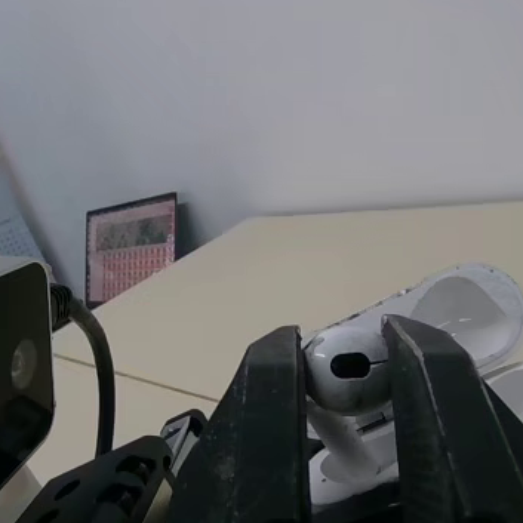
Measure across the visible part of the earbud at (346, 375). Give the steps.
Actual size ≈ 1.4 cm
Edges: (344, 327), (348, 414)
Size in pixels = √((348 − 344)² + (414 − 327)²) = 87 px
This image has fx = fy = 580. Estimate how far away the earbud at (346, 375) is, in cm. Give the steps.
Distance = focal length × actual size / size in pixels = 580 × 1.4 / 87 = 9.3 cm
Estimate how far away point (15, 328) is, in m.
0.113
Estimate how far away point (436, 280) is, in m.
0.112
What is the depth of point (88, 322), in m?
0.179
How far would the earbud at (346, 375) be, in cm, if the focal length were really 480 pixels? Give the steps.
Distance = focal length × actual size / size in pixels = 480 × 1.4 / 87 = 7.7 cm
